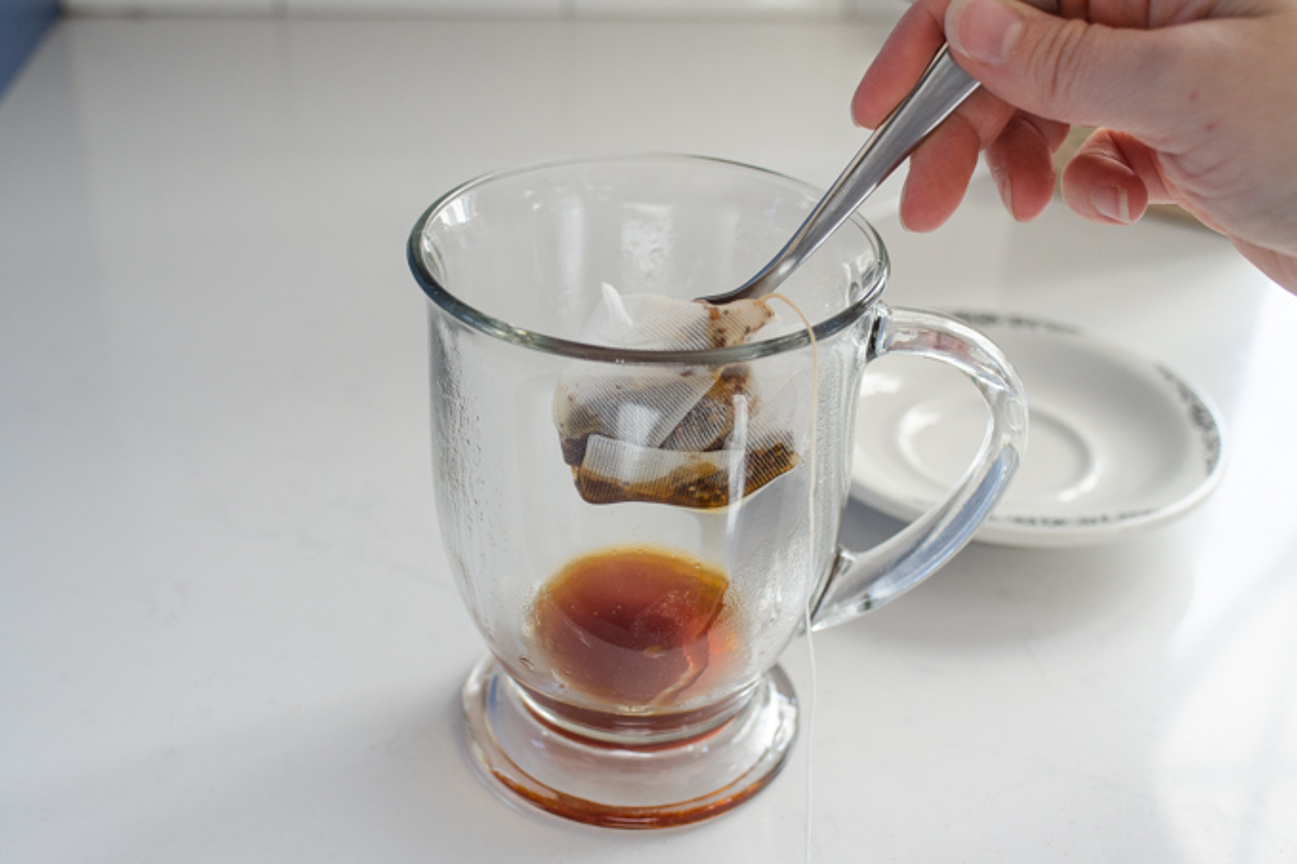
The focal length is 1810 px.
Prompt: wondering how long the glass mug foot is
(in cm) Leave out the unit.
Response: 6.6

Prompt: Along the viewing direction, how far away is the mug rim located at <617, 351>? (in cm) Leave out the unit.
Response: 32.1

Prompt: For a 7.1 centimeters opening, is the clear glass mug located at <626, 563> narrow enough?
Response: No.

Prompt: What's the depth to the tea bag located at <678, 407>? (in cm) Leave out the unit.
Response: 33.5

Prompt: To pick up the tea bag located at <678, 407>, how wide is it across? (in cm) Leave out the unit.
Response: 4.8

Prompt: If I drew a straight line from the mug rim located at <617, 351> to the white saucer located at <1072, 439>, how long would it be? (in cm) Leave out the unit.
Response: 22.1

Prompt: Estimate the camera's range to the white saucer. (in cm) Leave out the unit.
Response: 50.4

